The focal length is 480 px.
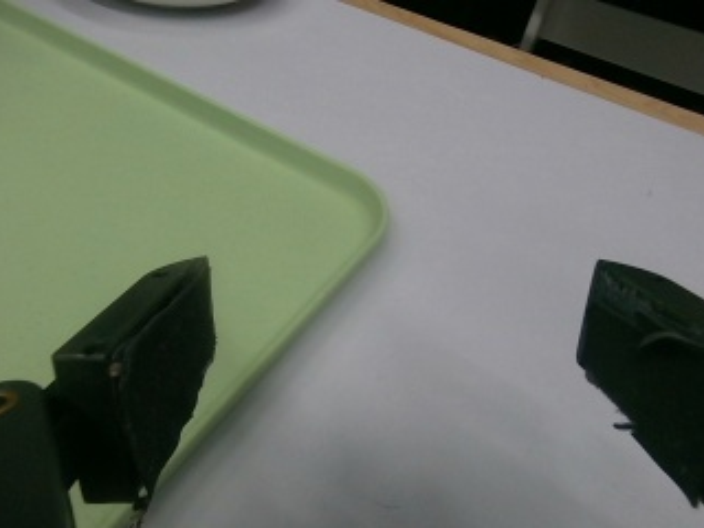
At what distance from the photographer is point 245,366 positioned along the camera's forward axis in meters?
0.166

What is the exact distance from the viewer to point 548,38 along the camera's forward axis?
156.5cm

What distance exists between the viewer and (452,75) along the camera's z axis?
35.7cm

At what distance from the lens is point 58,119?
248 millimetres

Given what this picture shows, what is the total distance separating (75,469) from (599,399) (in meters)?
0.174

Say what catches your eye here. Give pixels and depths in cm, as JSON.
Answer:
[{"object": "green tray", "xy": [49, 166], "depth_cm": 22.3}]

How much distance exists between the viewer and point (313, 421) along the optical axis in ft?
0.516

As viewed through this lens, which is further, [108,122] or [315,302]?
[108,122]

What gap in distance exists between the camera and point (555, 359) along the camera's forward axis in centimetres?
18.9

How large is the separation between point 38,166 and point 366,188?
154 millimetres

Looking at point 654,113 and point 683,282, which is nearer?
point 683,282

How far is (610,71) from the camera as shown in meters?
1.595

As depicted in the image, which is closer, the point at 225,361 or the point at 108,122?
the point at 225,361

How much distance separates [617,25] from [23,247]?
173.3 cm

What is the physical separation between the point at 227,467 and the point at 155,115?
7.81 inches

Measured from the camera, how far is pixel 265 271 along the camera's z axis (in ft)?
0.645

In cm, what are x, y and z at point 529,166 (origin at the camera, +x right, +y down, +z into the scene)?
(10.5, -5.8, 28.5)

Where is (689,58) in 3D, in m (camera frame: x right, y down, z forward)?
(0.997, -0.608, 1.407)
